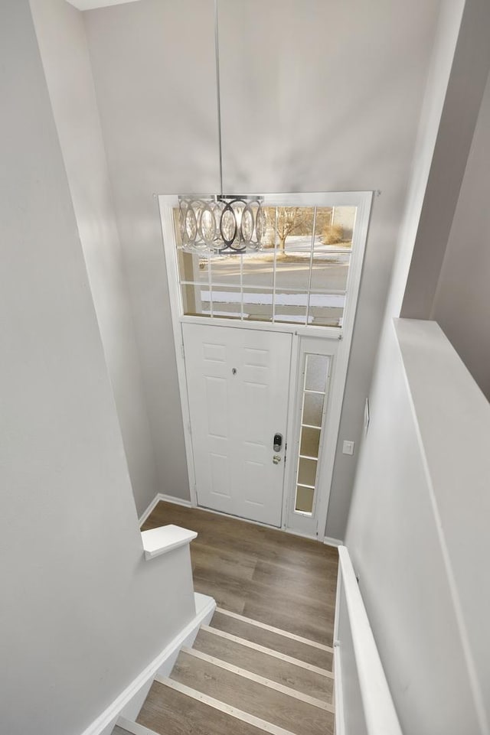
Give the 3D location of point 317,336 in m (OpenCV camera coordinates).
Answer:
(0.59, -0.25, 2.86)

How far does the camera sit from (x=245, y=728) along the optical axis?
176 cm

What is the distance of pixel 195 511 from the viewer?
4.02 m

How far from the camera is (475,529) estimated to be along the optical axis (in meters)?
0.62

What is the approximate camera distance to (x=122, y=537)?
136 centimetres

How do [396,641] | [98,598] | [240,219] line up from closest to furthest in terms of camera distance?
[396,641] → [98,598] → [240,219]

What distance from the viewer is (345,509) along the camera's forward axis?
132 inches

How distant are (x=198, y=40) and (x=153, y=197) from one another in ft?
3.33

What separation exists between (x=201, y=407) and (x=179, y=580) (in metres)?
1.70

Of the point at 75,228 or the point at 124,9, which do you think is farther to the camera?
the point at 124,9

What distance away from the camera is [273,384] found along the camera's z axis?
10.3 feet

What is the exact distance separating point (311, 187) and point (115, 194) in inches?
62.4

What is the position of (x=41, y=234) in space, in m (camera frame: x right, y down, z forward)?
(-0.49, -0.32, 0.84)

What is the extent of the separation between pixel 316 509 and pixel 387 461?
7.57 ft

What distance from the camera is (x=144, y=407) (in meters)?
3.66

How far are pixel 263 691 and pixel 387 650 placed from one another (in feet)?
5.04

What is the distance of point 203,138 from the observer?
2.49 meters

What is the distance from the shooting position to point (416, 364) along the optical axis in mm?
1239

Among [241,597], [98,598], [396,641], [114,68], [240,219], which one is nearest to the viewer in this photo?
[396,641]

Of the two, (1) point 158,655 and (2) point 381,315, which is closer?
(1) point 158,655

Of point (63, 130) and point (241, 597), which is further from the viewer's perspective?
point (241, 597)

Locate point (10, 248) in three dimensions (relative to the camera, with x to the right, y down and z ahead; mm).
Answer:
(-515, -262, 769)

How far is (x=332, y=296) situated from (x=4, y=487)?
2.46 m
